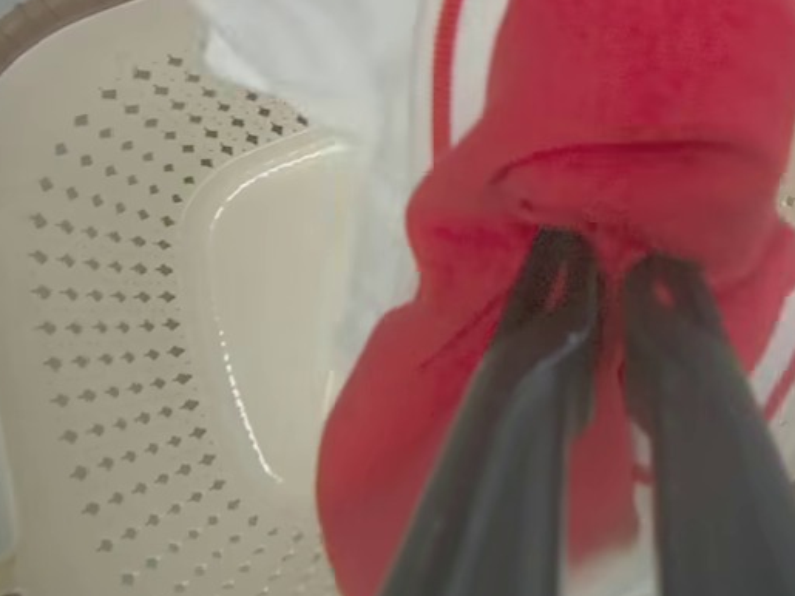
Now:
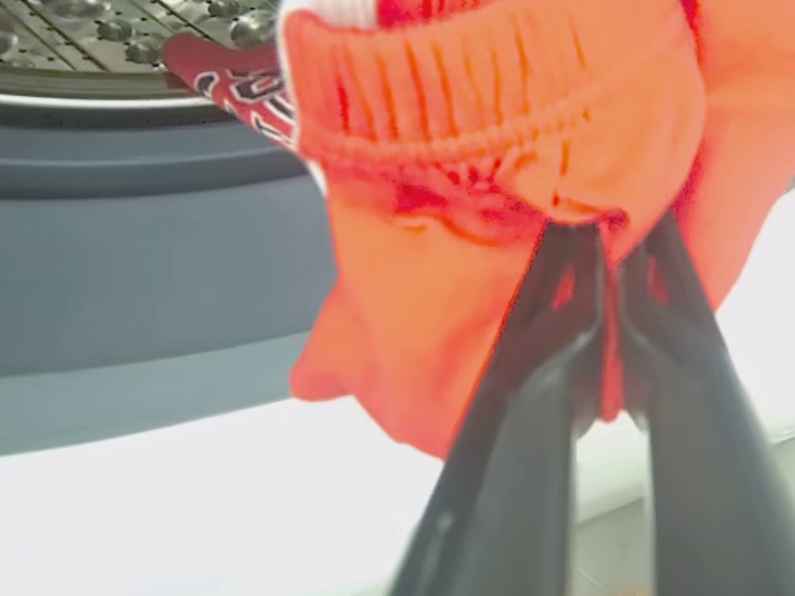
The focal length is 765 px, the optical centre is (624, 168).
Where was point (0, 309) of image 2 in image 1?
out of view
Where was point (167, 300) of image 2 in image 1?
out of view
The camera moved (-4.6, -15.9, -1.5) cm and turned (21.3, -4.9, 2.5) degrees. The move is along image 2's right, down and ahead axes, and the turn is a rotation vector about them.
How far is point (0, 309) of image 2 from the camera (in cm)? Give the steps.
Match in image 1: out of view, so can't triangulate
Depth ≈ 14.3 cm
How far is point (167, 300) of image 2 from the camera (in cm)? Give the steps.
Match in image 1: out of view, so can't triangulate
Depth ≈ 16.1 cm
